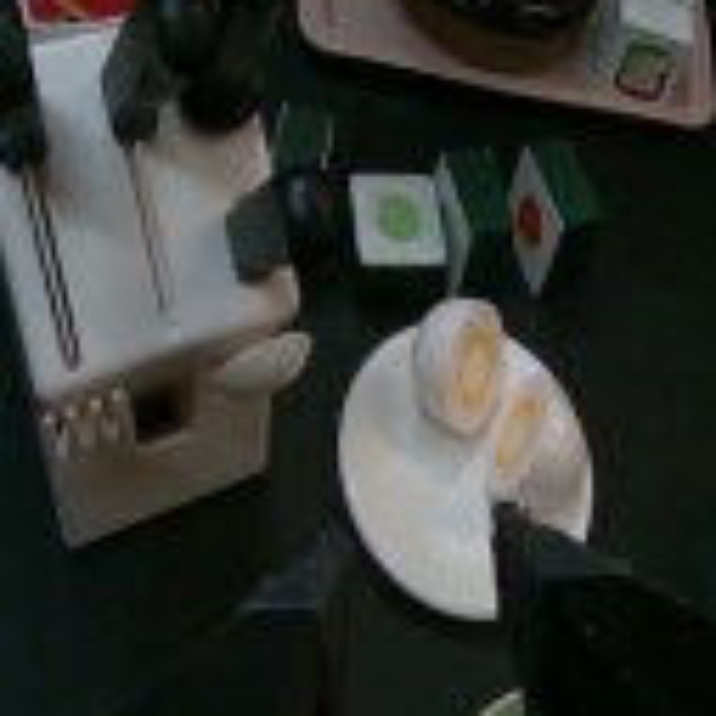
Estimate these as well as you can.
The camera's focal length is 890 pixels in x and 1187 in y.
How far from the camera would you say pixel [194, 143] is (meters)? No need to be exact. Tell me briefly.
Around 0.23 metres.
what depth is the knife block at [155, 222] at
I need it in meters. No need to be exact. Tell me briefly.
The depth is 0.23 metres.
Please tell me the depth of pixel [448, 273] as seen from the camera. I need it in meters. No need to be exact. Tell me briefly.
Roughly 0.38 metres from the viewpoint.
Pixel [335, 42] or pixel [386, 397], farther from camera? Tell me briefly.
pixel [335, 42]
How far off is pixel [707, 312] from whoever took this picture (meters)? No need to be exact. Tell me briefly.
Estimated at 0.41 metres.
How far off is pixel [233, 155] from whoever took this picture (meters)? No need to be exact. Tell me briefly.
About 0.24 metres from the camera.
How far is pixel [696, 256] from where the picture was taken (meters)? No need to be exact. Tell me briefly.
Pixel [696, 256] sits about 0.42 metres away.
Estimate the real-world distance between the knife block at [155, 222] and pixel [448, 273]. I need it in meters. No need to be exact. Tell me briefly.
Roughly 0.18 metres in a straight line.
